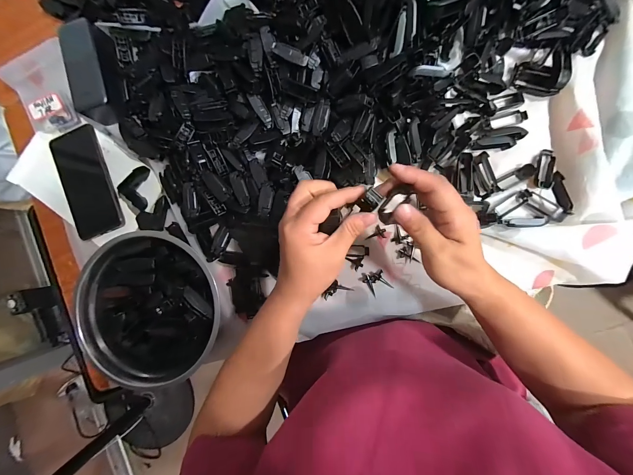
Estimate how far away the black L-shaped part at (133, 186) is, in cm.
40.7
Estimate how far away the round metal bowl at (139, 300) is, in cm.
37.9
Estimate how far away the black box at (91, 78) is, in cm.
38.4
